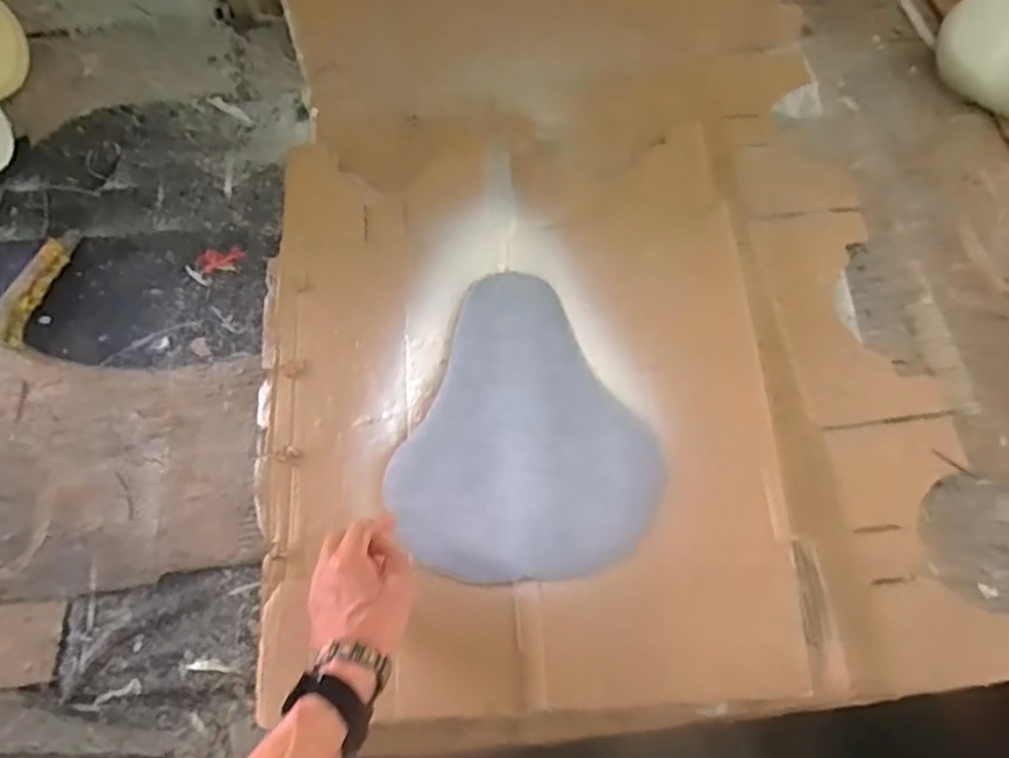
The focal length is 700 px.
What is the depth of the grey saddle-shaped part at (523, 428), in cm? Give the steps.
Edge pixels: (515, 271), (515, 583)
Physical size: about 30.0 cm
Size in pixels = 583 - 271 = 312 px
Depth = focal length * physical size / size in pixels = 700 * 30.0 / 312 = 67.3 cm
